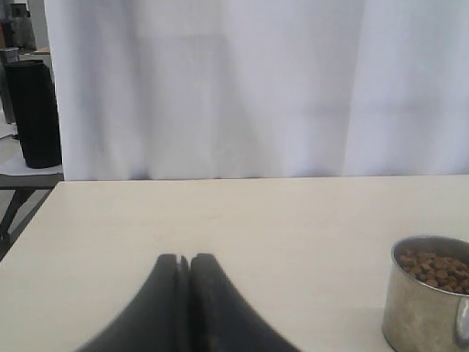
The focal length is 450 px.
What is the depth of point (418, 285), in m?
0.338
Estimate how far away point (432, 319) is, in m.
0.339
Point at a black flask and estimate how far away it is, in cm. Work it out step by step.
Pixel: (36, 112)
Edge pixels: (25, 60), (47, 167)
Apparent span = √((47 - 25)² + (167 - 60)²) = 109 px
True span ≈ 18.5 cm
Depth = focal length × true span / apparent span = 450 × 18.5 / 109 = 76.4 cm
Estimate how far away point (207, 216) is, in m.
0.601
